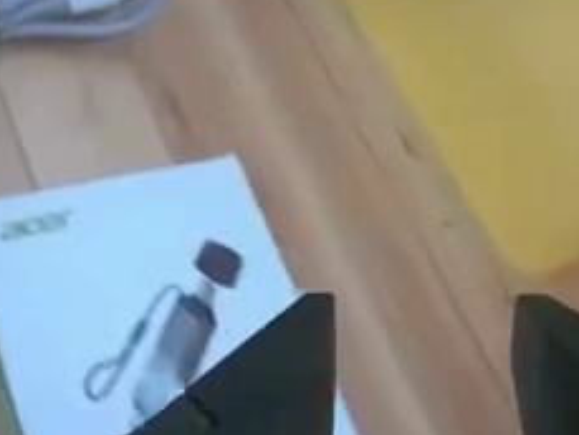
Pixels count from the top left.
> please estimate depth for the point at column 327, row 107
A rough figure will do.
0.31 m
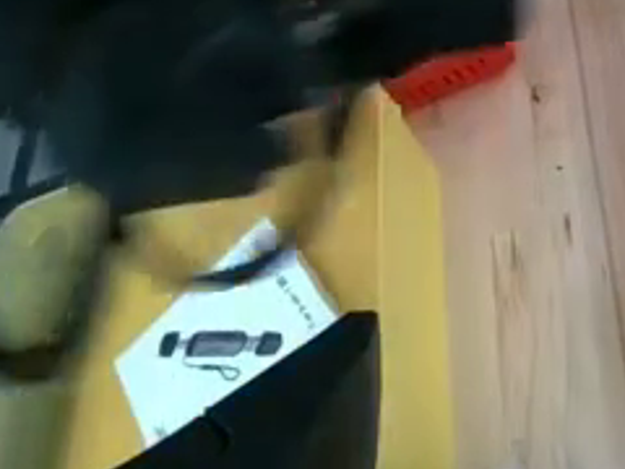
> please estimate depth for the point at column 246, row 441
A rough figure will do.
0.07 m
